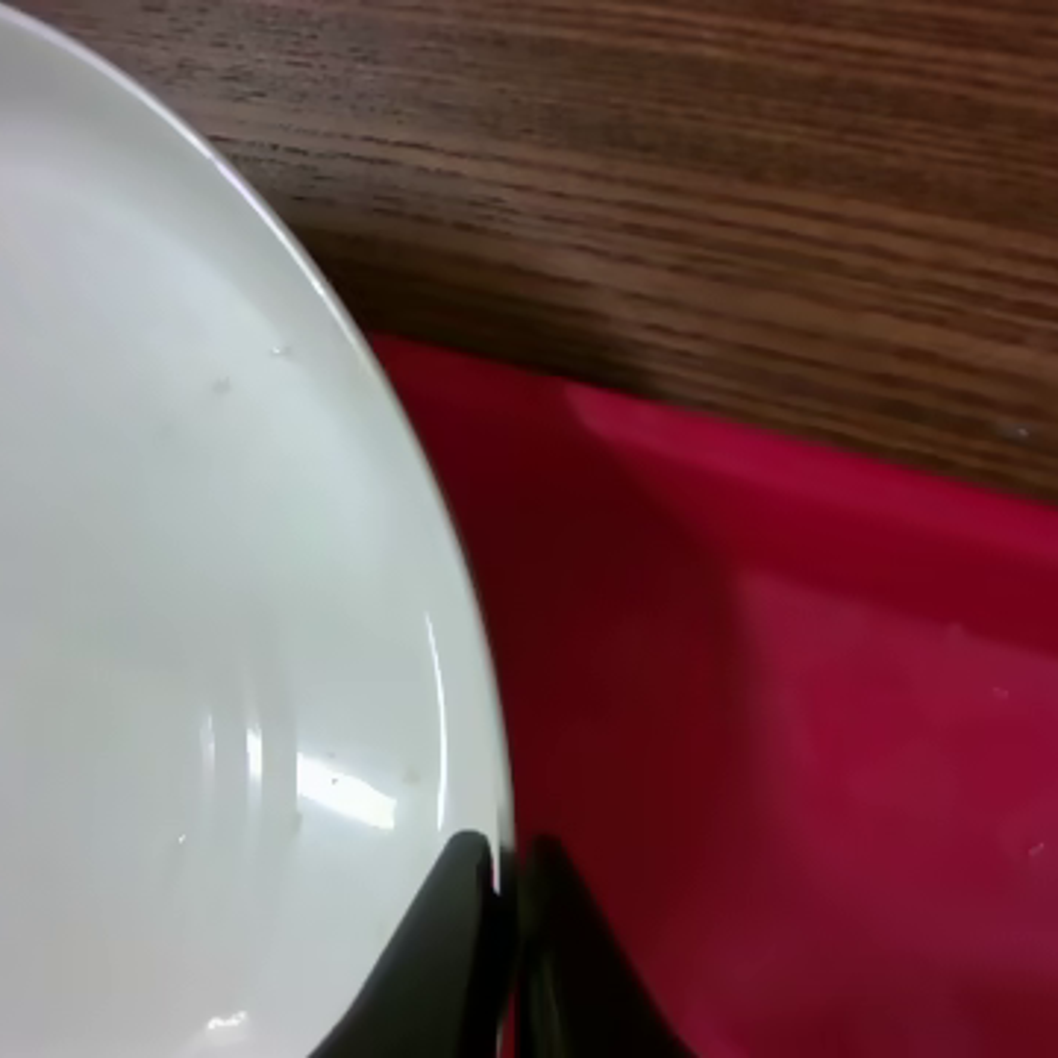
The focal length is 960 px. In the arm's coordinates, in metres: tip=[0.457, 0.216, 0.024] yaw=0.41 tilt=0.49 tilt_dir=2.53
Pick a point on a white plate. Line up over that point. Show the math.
White plate: at (16, 589)
Going straight down, the gripper lands at: (568, 789)
Gap right in the picture ≈ -0.077 m
Gap up in the picture ≈ 0.025 m
Picture right, in the arm's axes = (cos(yaw), sin(yaw)) = (cos(0.41), sin(0.41)) = (0.917, 0.399)
Picture up, in the arm's axes = (-sin(yaw), cos(yaw)) = (-0.399, 0.917)
Move = gap right * picture right + gap up * picture up = -0.077 * (0.917, 0.399) + 0.025 * (-0.399, 0.917) = (-0.081, -0.008) m
Target = tip + move = (0.457, 0.216) + (-0.081, -0.008) = (0.376, 0.208) m
Length of the move = sqrt((-0.081)^2 + (-0.008)^2) = 0.081 m
Lined up before the move (within 0.02 m)? 0.081 >= 0.02, so no
